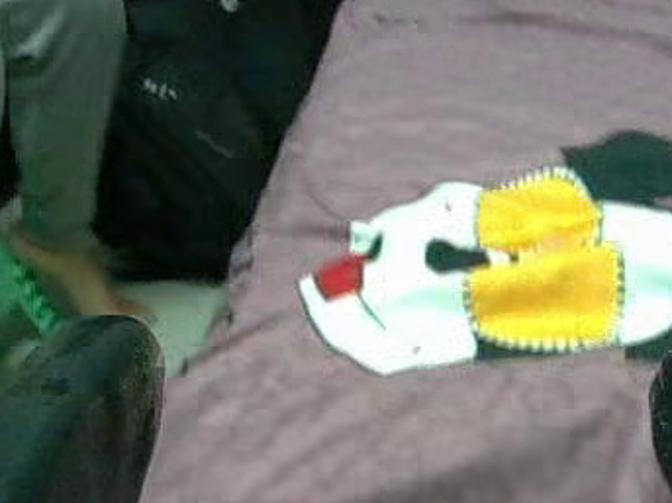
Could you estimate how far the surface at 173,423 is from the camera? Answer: Maybe 31.9 centimetres.
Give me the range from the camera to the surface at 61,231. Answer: Depth: 103.6 centimetres.
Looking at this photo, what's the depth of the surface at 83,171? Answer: Maybe 99.1 centimetres.
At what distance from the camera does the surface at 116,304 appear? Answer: Maybe 112.7 centimetres.
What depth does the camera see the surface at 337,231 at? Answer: Somewhere near 44.1 centimetres.
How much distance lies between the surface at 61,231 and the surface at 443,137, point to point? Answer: Around 66.7 centimetres.
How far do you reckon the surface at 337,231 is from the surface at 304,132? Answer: About 17.0 centimetres apart.
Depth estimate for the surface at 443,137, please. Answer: It's roughly 52.0 centimetres from the lens.
